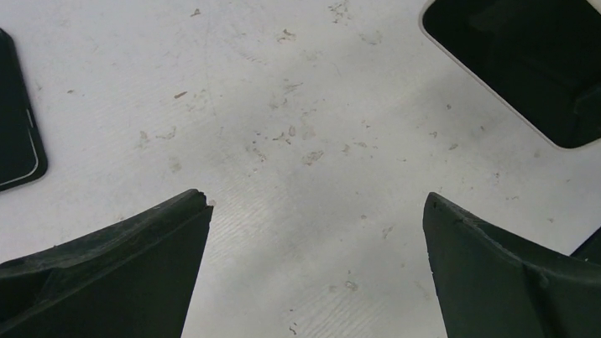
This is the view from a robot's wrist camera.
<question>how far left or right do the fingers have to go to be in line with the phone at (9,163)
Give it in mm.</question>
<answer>Around 259 mm left.</answer>
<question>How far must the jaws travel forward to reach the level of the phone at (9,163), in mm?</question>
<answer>Estimated 100 mm.</answer>
